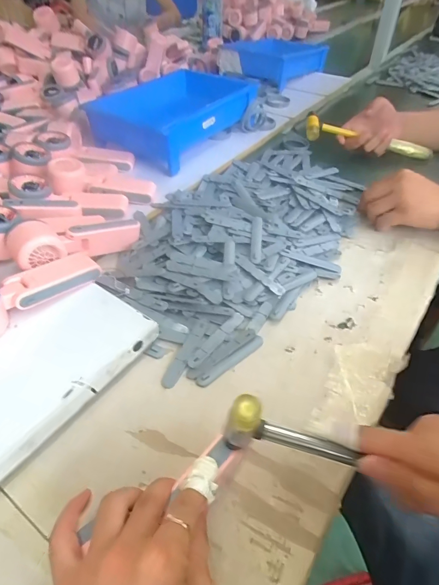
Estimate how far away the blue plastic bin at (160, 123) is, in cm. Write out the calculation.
Endpoints: (97, 142), (259, 85)
Actual span: about 35.9 cm
Span in the image = sqrt((259 - 97)^2 + (142 - 85)^2) = 172 px
Focal length: about 360 px
Distance from the camera = focal length * actual span / span in the image = 360 * 35.9 / 172 = 75.1 cm
